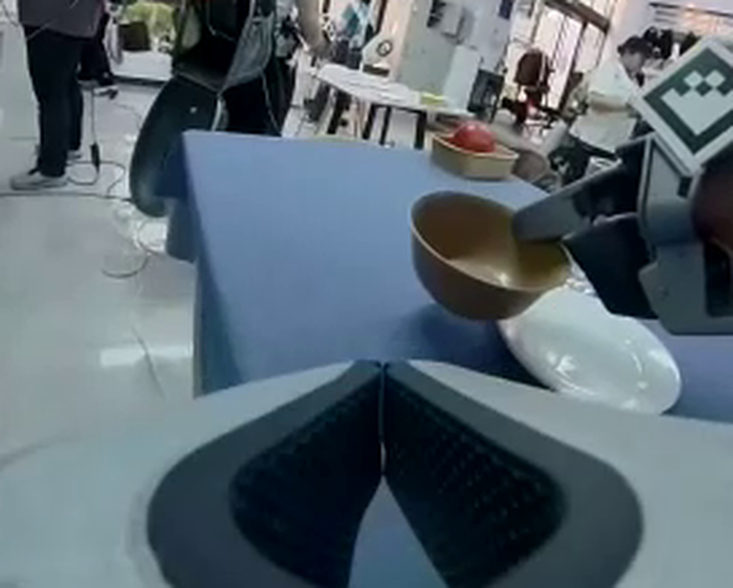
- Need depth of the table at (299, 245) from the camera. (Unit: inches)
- 14.0 in.
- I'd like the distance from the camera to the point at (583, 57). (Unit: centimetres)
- 439.4 cm.
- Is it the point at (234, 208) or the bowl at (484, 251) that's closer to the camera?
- The bowl at (484, 251).
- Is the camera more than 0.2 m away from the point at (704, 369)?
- Yep.
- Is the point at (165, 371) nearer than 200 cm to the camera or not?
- Yep.
